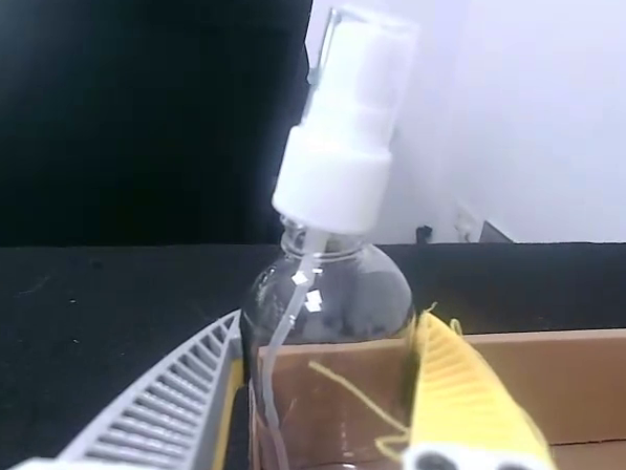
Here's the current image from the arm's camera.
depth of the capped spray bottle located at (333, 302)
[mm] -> 105 mm from the camera.
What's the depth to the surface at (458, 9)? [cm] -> Its depth is about 135.7 cm.
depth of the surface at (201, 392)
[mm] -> It's roughly 93 mm from the lens.
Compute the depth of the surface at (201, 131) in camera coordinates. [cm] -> 49.6 cm.
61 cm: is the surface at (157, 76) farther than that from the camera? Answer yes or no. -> No
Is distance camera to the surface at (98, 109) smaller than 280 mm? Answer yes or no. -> No
